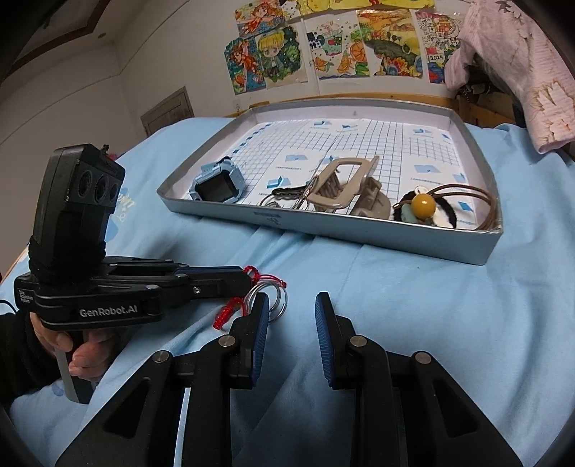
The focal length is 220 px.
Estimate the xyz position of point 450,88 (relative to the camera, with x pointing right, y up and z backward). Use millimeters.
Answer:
(624, 596, -525)

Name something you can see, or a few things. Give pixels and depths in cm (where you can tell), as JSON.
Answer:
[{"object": "cord", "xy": [226, 314]}, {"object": "rings", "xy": [269, 298]}, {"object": "tray", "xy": [377, 241], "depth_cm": 12.9}, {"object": "yellow-bead hair tie", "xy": [422, 207]}]

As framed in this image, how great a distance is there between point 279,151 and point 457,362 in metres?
0.274

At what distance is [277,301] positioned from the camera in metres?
0.127

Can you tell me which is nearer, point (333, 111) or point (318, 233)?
point (318, 233)

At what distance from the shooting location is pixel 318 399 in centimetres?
8.3

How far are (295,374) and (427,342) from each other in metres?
0.064

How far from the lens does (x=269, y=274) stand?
0.142 meters

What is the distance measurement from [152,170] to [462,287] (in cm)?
45.0

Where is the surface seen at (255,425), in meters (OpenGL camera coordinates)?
(-0.017, -0.090, -0.080)

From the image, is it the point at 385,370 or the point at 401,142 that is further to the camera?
the point at 401,142

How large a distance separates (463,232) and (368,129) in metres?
0.216

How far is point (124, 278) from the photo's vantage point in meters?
0.101

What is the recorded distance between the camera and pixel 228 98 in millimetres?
1165

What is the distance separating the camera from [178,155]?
1.129 ft

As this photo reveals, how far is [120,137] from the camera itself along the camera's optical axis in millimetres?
1679

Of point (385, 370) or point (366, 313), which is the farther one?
point (366, 313)

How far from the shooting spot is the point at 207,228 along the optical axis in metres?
0.202
